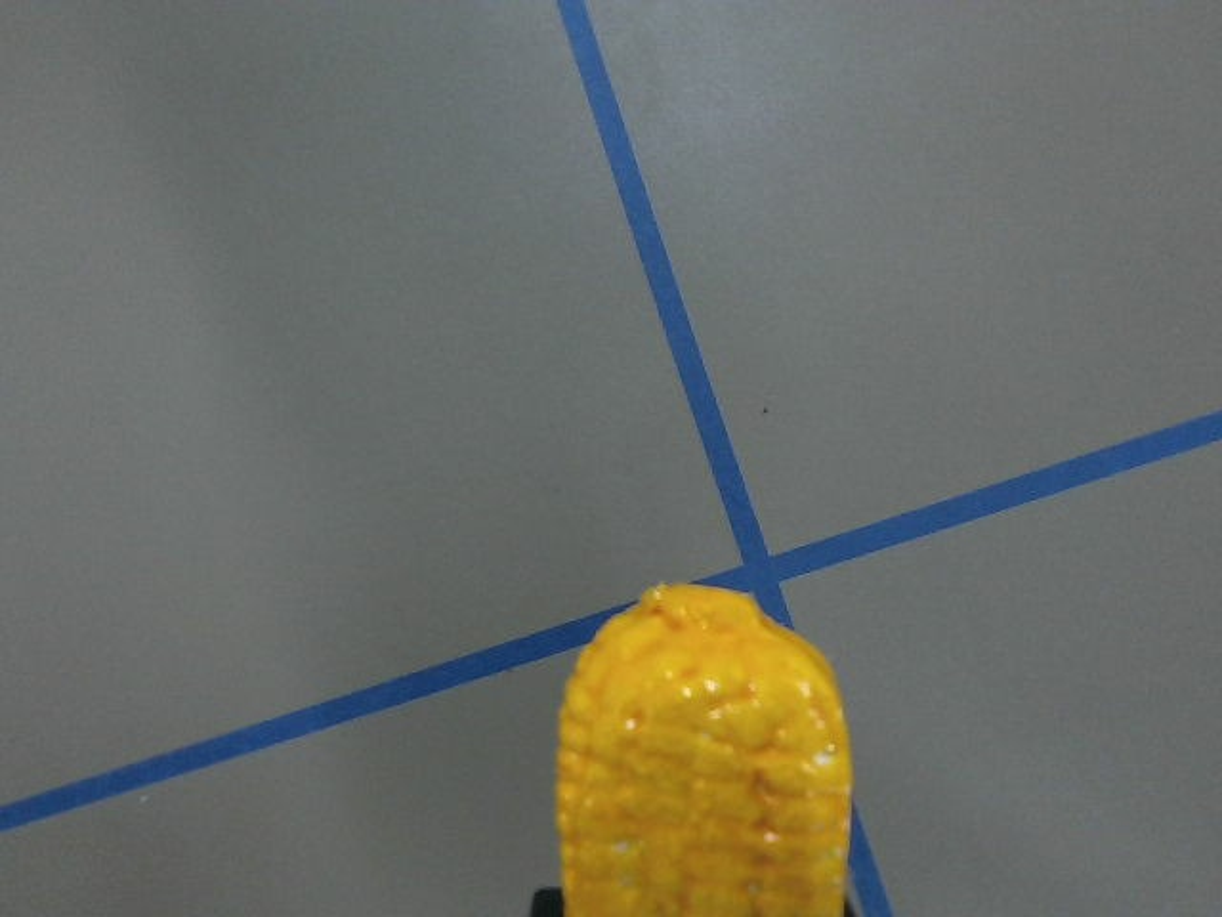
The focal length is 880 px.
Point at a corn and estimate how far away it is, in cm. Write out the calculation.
Pixel: (707, 782)
Edge pixels: (560, 750), (848, 750)
Size in the image = 848 - 560 = 288 px
True size ≈ 4.3 cm
Depth = focal length · true size / size in the image = 880 · 4.3 / 288 = 13.1 cm
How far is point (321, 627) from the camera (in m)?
0.35
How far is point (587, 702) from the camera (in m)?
0.14
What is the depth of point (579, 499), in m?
0.34
